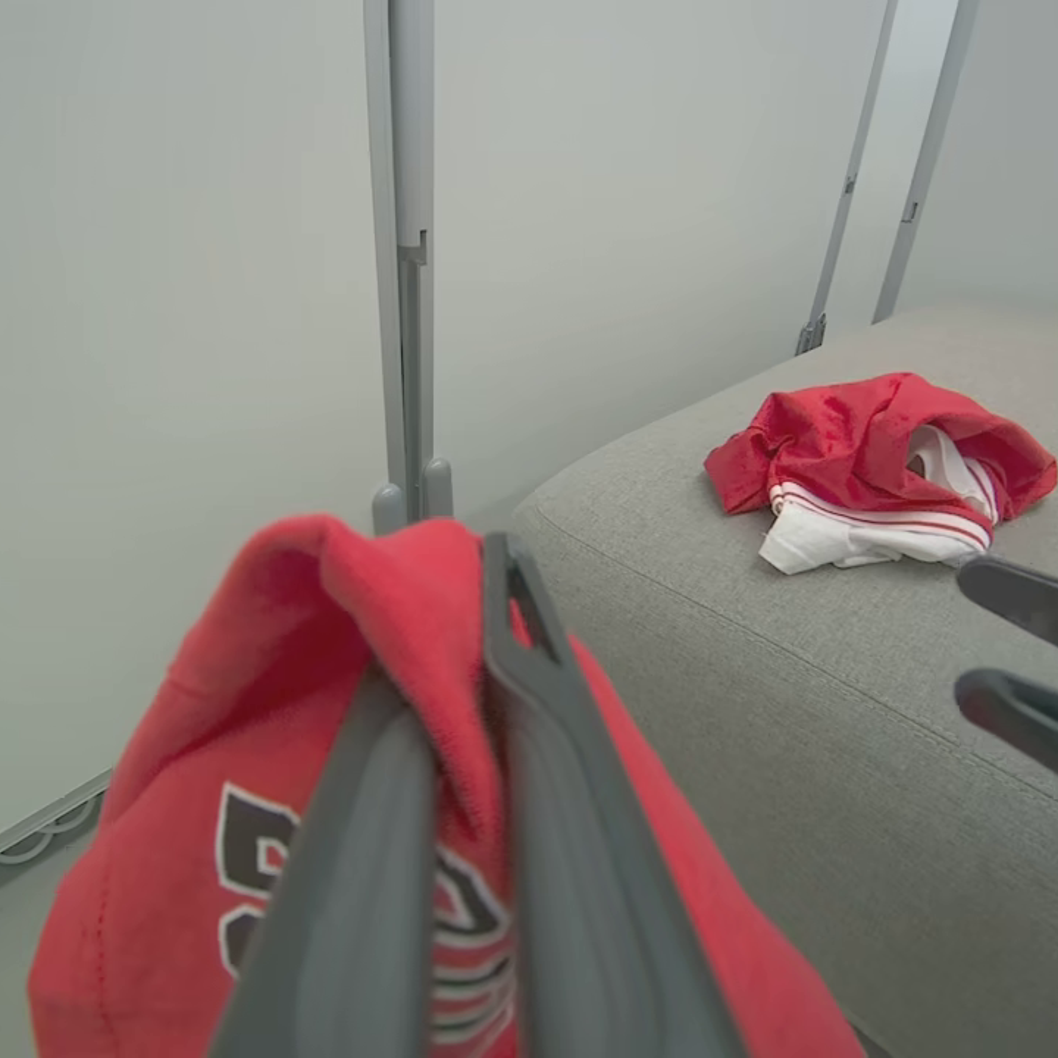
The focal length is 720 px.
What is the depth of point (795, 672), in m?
0.426
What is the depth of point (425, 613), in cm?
8.1
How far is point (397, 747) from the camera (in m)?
0.071
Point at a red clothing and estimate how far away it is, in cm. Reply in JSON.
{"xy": [825, 435], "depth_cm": 47.3}
